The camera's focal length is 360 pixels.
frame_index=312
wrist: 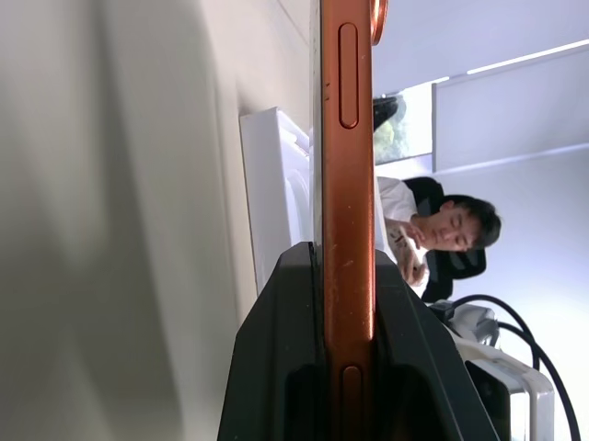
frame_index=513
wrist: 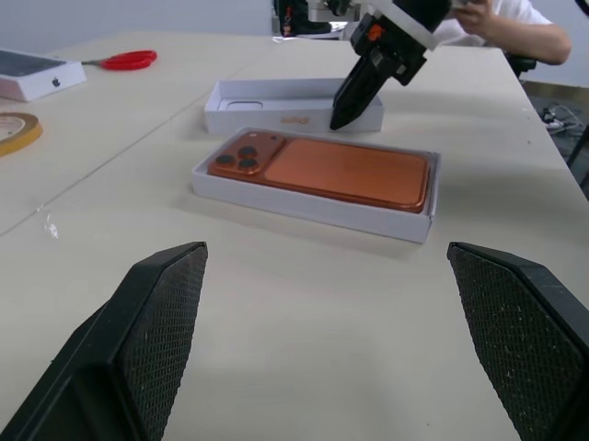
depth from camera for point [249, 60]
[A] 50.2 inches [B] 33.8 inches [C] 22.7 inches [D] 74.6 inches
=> C
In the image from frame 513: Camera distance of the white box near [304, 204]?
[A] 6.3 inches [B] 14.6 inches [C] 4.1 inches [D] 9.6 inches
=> D
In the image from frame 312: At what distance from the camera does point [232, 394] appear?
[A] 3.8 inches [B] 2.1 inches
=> B
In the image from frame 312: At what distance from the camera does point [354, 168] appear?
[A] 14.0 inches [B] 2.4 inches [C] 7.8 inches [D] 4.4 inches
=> B
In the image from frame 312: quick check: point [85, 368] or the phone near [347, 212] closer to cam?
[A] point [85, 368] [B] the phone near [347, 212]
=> B
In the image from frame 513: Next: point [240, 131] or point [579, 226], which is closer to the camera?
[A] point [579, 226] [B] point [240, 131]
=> A
